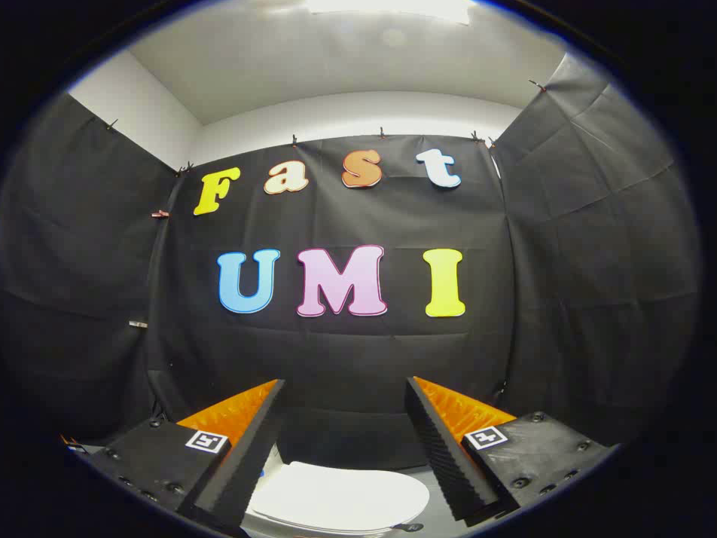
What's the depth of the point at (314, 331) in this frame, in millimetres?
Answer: 894
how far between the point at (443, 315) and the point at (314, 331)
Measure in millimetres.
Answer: 490
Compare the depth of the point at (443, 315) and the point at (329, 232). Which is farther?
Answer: point at (329, 232)
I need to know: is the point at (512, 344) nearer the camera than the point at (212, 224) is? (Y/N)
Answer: Y
